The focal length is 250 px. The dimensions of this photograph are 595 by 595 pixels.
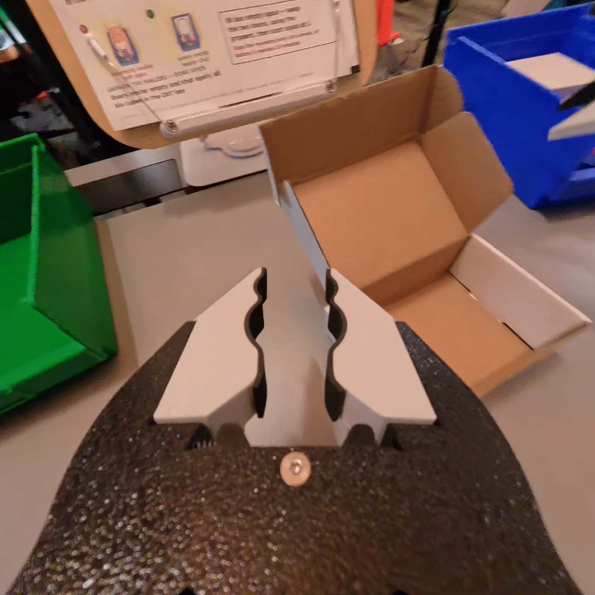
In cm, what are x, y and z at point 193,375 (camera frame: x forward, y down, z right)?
(7.4, 2.3, -3.1)

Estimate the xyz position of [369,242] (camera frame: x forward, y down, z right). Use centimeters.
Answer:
(21.1, -4.6, 6.1)

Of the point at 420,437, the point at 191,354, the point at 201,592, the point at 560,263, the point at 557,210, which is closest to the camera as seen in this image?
the point at 201,592

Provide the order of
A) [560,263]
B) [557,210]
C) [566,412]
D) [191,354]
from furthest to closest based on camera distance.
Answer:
[557,210], [560,263], [566,412], [191,354]

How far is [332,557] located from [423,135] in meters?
0.277

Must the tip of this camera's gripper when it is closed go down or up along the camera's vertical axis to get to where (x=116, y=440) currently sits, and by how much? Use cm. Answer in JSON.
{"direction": "down", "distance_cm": 4.8}

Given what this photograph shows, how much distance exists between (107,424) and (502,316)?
0.293 m

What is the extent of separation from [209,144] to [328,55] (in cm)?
23.8

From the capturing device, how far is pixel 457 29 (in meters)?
0.359

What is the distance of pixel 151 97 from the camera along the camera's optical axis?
0.268 metres

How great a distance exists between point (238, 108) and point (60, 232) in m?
0.228

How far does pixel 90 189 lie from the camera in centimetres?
41.1

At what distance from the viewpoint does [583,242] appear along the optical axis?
27.6cm

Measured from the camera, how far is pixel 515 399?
20.4 cm

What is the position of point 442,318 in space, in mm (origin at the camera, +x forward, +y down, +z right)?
(245, 20, 142)

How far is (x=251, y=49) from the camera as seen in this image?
0.272 metres

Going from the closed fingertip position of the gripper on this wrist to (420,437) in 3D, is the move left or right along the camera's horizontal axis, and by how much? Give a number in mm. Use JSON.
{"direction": "right", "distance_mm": 29}

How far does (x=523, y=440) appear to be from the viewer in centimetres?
19.0

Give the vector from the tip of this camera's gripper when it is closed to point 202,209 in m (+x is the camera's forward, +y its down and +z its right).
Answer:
(0.211, -0.114, -0.138)

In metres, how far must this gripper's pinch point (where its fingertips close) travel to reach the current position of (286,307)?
0.119

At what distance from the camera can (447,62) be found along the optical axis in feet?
1.242

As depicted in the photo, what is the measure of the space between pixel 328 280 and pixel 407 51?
3.461 metres

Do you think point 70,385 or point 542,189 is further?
point 542,189

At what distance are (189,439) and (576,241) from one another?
413 mm

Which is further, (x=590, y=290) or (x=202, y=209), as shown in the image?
(x=202, y=209)

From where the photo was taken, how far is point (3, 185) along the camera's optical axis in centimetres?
31.4
